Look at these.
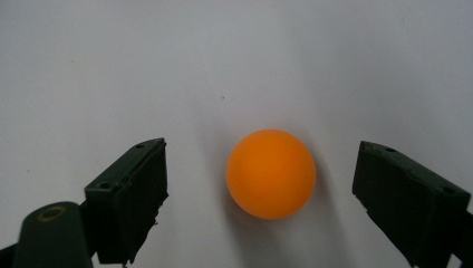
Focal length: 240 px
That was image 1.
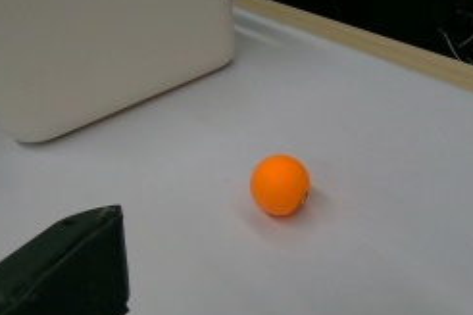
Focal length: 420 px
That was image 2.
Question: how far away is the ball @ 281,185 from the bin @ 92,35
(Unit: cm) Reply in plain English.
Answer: distance from the bin @ 92,35 to the ball @ 281,185 is roughly 21.0 cm

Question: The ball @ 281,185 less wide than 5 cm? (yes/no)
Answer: Yes.

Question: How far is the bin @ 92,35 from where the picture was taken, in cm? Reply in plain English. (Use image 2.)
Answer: The estimated depth of the bin @ 92,35 from the camera is 33.6 cm.

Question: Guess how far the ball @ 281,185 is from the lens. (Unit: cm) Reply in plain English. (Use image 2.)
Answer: The estimated depth of the ball @ 281,185 from the camera is 26.1 cm.

